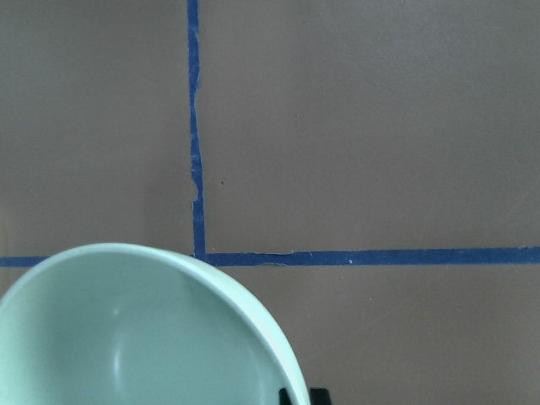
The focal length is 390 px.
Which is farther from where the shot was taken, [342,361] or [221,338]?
[342,361]

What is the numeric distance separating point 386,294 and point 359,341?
37mm

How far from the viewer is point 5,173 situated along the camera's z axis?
14.52 inches

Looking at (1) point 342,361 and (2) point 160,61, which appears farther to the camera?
(2) point 160,61

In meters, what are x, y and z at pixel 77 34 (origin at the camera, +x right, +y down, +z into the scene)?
(-0.172, -0.148, 0.346)

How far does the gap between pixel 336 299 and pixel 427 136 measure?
4.86 inches

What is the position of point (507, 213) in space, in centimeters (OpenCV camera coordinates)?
(14.3, 0.7, 23.5)

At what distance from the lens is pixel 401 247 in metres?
0.254

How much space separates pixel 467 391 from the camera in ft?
0.786

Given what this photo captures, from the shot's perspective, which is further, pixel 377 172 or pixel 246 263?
pixel 246 263

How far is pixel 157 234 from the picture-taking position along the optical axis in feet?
1.028

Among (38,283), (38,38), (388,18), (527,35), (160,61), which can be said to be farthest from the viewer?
(38,38)

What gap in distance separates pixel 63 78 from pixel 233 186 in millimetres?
194

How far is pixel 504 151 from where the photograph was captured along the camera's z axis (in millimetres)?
237

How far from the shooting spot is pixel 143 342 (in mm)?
191

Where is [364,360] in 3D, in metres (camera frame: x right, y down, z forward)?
(0.062, 0.106, 0.259)

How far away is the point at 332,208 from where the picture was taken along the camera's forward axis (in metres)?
0.269

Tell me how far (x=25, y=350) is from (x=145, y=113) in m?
0.200

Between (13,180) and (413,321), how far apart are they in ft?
1.201

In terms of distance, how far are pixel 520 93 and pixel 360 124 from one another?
95 mm

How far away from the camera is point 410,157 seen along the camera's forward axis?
9.98 inches

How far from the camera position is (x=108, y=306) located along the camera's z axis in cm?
18.9

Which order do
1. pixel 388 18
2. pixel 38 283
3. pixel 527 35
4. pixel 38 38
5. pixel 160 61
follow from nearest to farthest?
pixel 38 283 → pixel 527 35 → pixel 388 18 → pixel 160 61 → pixel 38 38
